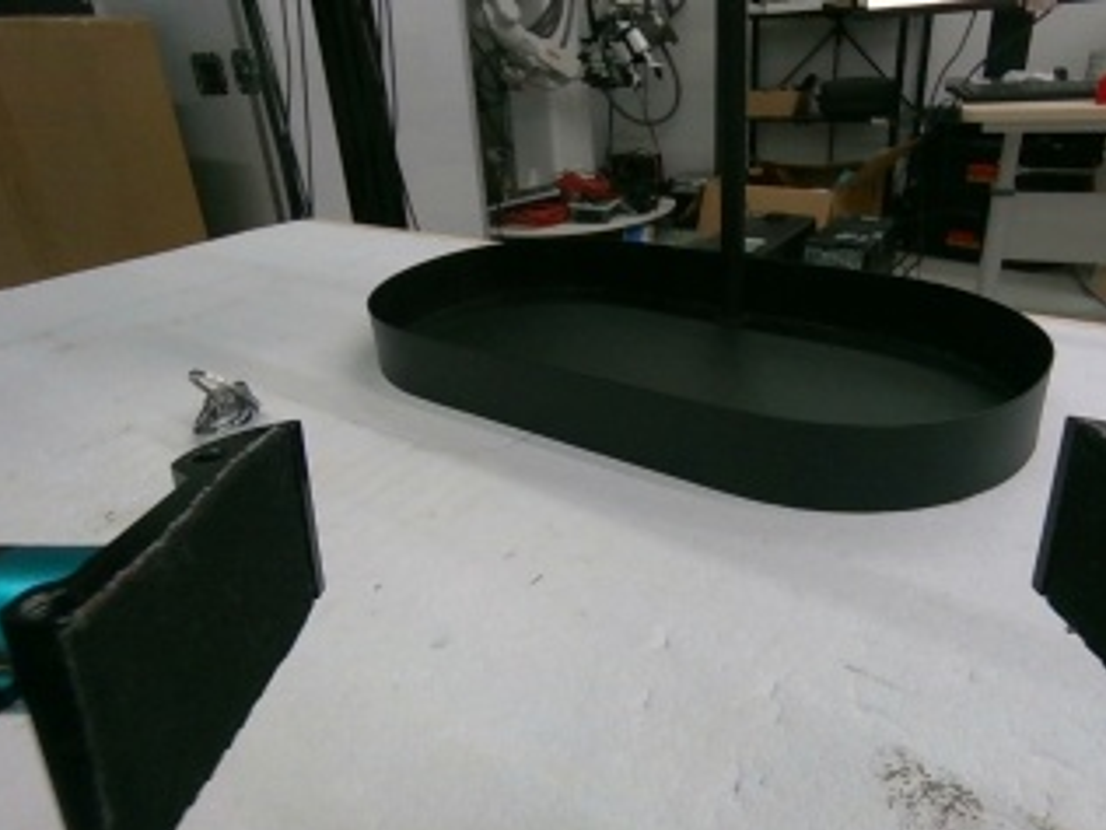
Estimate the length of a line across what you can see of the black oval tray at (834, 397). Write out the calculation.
True size ≈ 24.4 cm
Edges: (376, 327), (1038, 418)
Size in pixels = sqrt((1038 - 376)^2 + (418 - 327)^2) = 668 px
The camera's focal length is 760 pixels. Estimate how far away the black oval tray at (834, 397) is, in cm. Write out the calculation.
Depth = focal length * true size / size in pixels = 760 * 24.4 / 668 = 27.8 cm
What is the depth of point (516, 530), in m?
0.230
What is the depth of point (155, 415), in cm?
32.2
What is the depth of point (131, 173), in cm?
178.0
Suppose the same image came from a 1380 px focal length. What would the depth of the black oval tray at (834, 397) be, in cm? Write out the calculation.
Depth = focal length * true size / size in pixels = 1380 * 24.4 / 668 = 50.4 cm
